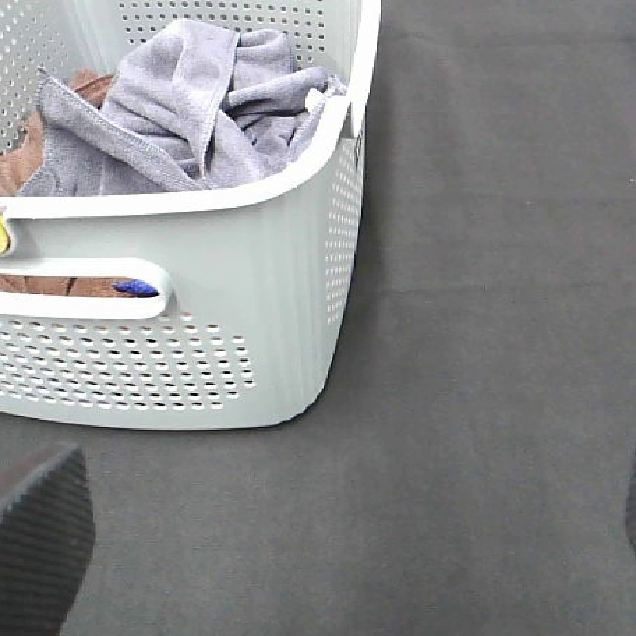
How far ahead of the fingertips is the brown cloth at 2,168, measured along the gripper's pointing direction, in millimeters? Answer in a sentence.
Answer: The forward distance from the fingertips along the approach axis to the brown cloth at 2,168 is 357 mm.
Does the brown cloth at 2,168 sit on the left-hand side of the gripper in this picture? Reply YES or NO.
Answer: YES
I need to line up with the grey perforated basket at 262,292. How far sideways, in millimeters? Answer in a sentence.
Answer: The lateral move that lines the hand up with the grey perforated basket at 262,292 is 38 mm left.
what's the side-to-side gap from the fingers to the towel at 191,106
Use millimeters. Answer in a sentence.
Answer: The arm's lateral step to align the jaws with the towel at 191,106 is 104 mm left.
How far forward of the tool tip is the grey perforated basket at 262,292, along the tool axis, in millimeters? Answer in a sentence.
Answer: Only counting the approach direction, the grey perforated basket at 262,292 is forward of the fingertip plane by 184 mm.
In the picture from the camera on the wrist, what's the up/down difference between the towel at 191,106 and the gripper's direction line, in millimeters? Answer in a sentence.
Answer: The tool-frame vertical offset from the gripper line to the towel at 191,106 comes out to 32 mm up.
